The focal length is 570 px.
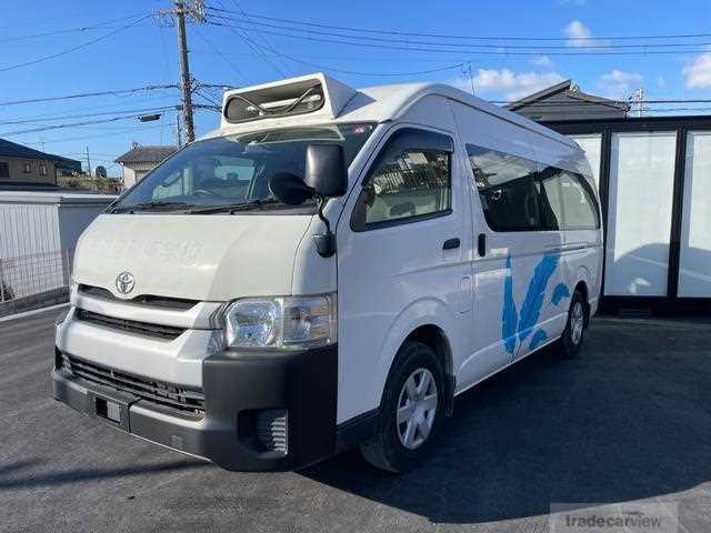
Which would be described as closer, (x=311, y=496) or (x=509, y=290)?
(x=311, y=496)

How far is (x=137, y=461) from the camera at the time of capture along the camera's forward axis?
11.8 ft

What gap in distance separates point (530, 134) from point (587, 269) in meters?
1.99

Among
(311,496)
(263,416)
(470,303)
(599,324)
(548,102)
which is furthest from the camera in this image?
(548,102)

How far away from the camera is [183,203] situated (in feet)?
10.8

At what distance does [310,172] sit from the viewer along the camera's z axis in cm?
261

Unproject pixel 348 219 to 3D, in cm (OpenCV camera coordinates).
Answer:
(-4, -23, 280)

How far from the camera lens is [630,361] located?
20.0ft

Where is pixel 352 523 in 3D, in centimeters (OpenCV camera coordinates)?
(-1, 133, 292)

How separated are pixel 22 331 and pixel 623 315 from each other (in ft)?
27.9

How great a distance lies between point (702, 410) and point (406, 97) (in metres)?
3.54

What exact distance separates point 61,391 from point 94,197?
12178 millimetres

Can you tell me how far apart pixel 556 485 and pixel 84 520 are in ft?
8.58

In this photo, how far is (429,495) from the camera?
3.19 m

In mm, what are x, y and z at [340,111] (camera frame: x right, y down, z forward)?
(-93, -959, 3496)

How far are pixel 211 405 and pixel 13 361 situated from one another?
14.2ft

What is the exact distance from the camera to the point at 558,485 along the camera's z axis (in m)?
3.32

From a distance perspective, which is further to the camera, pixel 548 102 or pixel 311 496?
pixel 548 102

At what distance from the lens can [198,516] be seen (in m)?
2.98

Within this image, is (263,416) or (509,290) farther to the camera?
(509,290)

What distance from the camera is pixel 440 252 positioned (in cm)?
346

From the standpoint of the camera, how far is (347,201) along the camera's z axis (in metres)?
2.82

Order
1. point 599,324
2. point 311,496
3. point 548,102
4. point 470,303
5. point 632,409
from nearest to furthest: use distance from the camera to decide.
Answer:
point 311,496, point 470,303, point 632,409, point 599,324, point 548,102
